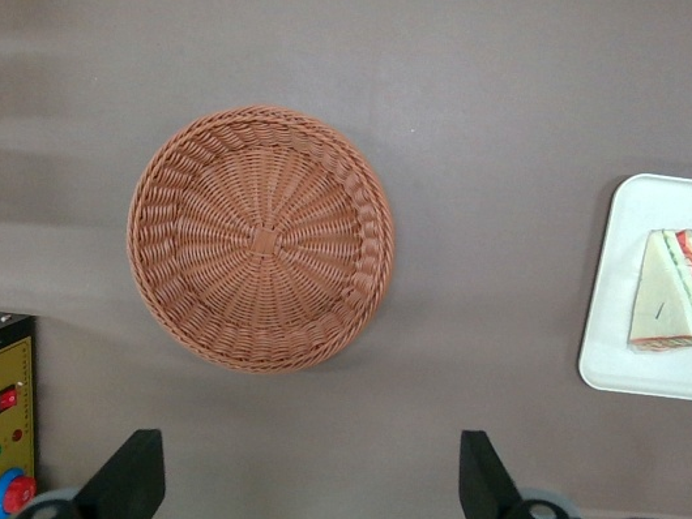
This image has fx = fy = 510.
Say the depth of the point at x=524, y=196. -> 59.3 centimetres
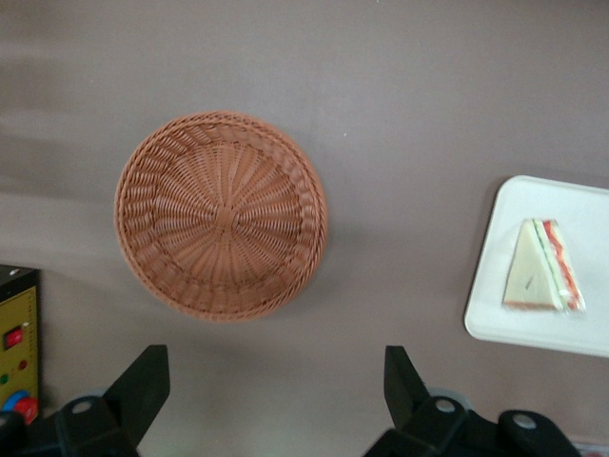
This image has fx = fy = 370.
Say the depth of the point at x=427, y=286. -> 58.8 centimetres
